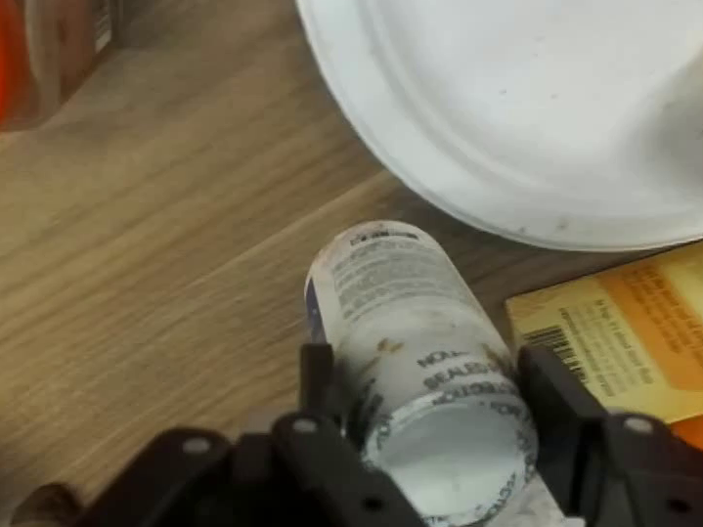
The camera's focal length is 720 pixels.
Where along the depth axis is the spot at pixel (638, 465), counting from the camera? 4.4 inches
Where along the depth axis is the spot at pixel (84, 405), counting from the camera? 11.6 inches
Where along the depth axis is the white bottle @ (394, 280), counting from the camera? 7.0 inches
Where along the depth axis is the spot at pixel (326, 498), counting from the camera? 3.8 inches
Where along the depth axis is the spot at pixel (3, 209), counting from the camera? 9.8 inches
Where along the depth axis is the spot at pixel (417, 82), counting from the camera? 8.8 inches
